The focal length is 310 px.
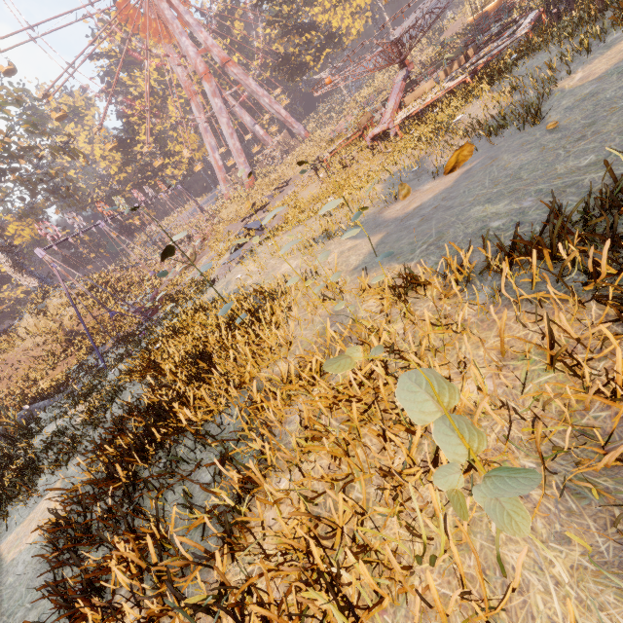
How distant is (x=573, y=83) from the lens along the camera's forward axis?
6.55 meters

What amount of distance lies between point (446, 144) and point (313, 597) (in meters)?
10.3

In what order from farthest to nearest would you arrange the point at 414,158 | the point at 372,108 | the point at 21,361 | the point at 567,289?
the point at 21,361 > the point at 372,108 > the point at 414,158 > the point at 567,289

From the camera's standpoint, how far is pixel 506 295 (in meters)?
2.91

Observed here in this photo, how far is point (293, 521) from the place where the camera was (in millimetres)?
2379

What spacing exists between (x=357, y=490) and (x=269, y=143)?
64.0m

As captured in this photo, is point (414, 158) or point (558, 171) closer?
point (558, 171)

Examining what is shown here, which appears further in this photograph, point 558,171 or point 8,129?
point 8,129

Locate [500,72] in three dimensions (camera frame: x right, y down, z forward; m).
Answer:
(6.11, -7.71, 10.05)

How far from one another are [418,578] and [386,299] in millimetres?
2704

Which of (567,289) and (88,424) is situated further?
(88,424)

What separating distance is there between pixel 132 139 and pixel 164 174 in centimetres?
644

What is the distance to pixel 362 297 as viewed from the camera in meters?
4.60

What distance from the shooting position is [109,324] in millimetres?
23875

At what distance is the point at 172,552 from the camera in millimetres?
3188

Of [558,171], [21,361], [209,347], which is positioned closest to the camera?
[558,171]

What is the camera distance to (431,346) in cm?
299

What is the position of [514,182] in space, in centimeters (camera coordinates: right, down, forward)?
(313, -199, 480)

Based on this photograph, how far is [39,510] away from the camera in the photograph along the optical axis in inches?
221

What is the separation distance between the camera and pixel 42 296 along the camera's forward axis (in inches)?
1192

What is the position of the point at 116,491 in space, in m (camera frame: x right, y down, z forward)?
(-2.94, 2.70, 4.69)

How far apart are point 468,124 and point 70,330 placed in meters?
28.7

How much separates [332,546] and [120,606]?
2549 mm
